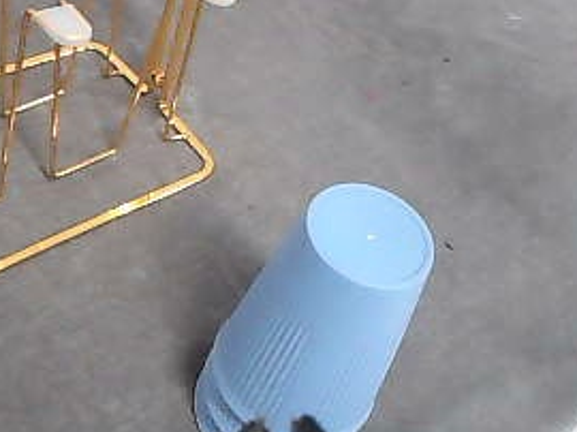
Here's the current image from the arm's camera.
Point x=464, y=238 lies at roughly 63.2 centimeters from the camera.
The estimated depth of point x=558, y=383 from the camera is 57.4 centimeters.
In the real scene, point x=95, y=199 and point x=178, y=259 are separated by 6.1 centimeters, point to point.
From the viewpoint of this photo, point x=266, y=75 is 67.8 centimeters away.
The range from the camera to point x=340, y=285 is 38.0 centimeters.
